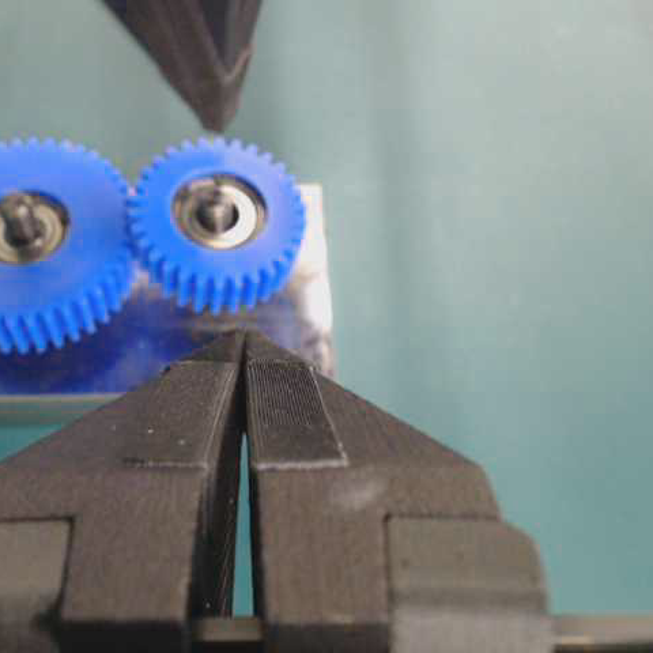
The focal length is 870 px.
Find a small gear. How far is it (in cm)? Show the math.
Position in the image: (216, 223)
Edge pixels: (129, 225), (305, 225)
Apparent size = 305 - 129 = 176 px
Physical size ≈ 6.0 cm
Depth = focal length * physical size / apparent size = 870 * 6.0 / 176 = 29.7 cm
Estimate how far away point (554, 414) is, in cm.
34.0
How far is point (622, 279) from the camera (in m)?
0.372
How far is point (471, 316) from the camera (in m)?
0.363
